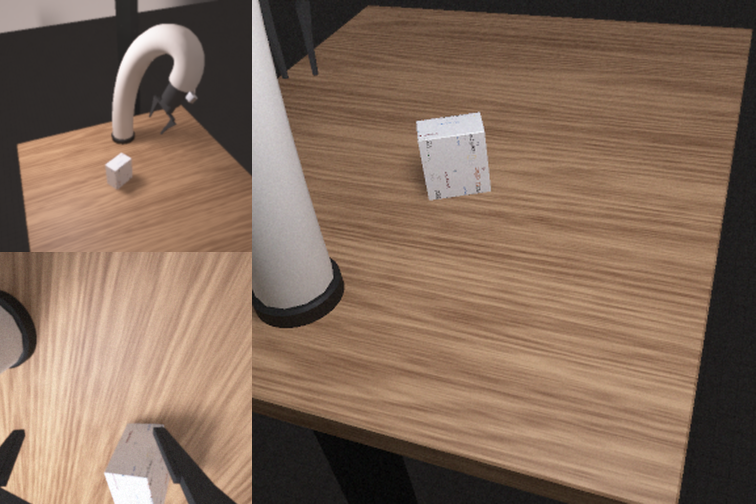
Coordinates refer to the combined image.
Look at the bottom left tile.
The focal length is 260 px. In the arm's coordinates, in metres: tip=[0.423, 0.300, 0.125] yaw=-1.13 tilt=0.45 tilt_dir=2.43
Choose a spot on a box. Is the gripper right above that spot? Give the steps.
Box: pixel (138, 475)
Where the gripper would land: (152, 329)
Error right in the image ≈ 0.020 m, ignoring height (the point only appears left of the landing spot because of the viewpoint)
Error up in the image ≈ -0.111 m
Image right, in the arm's axes = (cos(yaw), sin(yaw)) = (cos(-1.13), sin(-1.13)) = (0.427, -0.904)
Image up, in the arm's axes = (-sin(yaw), cos(yaw)) = (0.904, 0.427)
Move = error right × image right + error up × image up = 0.020 × (0.427, -0.904) + (-0.111) × (0.904, 0.427) = (-0.092, -0.065) m
Target = tip + move = (0.423, 0.300) + (-0.092, -0.065) = (0.331, 0.235) m
Length of the move = √((-0.092)² + (-0.065)²) = 0.113 m
Lined up (within 0.02 m)? 0.113 ≥ 0.02, so no
